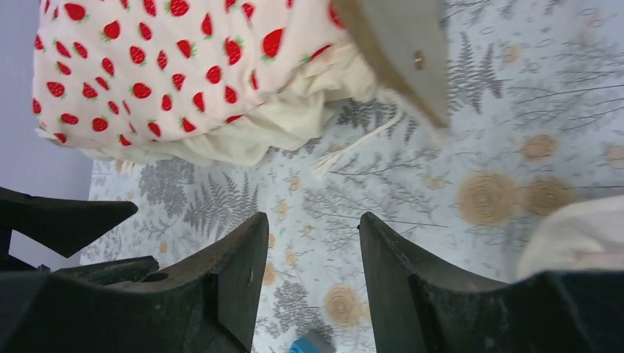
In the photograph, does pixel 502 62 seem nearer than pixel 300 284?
Yes

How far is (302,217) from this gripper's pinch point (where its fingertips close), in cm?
21.2

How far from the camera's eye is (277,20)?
7.30 inches

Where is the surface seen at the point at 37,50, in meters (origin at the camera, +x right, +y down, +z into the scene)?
(-0.285, -0.134, 0.324)

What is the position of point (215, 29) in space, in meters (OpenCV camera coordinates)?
(-0.080, -0.121, 0.254)

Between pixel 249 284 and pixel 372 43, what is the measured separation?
4.59 inches

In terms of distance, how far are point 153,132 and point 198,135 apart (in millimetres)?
53

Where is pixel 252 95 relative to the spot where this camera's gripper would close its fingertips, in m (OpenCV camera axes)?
(-0.045, -0.079, 0.082)

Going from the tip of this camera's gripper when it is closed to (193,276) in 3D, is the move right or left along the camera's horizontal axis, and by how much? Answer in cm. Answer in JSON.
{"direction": "left", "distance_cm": 2.8}

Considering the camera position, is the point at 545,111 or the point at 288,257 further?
the point at 288,257

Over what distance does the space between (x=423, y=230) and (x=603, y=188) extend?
5.11 inches

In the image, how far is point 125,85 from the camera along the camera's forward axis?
0.305 m

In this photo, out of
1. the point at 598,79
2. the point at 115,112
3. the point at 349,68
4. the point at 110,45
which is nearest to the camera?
the point at 349,68

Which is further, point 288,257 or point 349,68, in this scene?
point 288,257

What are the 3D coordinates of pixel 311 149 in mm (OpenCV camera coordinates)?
(-4, -34, 361)

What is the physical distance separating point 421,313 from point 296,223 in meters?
0.303

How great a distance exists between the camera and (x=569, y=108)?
0.773 ft

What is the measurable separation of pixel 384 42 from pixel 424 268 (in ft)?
0.372

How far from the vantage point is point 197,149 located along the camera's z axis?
13.17 inches

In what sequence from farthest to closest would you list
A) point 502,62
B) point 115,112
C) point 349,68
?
point 115,112, point 502,62, point 349,68

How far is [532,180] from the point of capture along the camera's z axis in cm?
24.4

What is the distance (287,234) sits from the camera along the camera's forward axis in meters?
0.370

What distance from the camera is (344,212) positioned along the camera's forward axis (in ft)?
1.088

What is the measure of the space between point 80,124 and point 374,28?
14.25 inches

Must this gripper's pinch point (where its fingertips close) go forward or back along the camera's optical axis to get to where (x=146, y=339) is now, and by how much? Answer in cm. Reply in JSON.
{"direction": "back", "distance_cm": 9.7}

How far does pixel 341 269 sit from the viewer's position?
0.329m

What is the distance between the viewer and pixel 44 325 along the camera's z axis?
33mm
